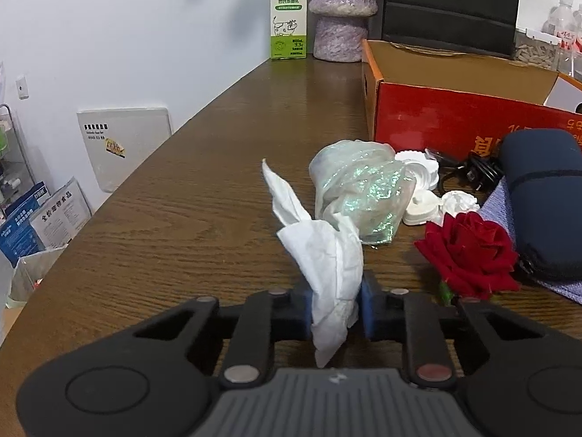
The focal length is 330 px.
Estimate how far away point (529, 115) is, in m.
0.243
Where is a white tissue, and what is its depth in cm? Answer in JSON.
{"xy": [328, 256], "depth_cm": 12.9}
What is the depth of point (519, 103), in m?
0.237
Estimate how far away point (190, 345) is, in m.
0.067
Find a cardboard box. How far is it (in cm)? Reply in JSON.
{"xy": [455, 104], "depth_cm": 24.5}
